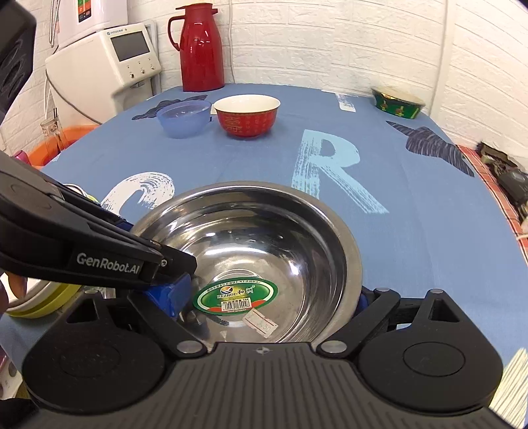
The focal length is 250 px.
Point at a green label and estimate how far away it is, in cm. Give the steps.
Position in the image: (230, 297)
Edges: (193, 303), (277, 288)
Size in pixels = √((277 - 193)² + (303 - 288)²) = 85 px
True size ≈ 5.3 cm
Depth = focal length · true size / size in pixels = 250 · 5.3 / 85 = 15.6 cm
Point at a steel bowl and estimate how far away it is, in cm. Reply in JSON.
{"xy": [268, 231], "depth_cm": 16.7}
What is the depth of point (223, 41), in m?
0.653
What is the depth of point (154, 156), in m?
0.353
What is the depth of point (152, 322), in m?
0.064
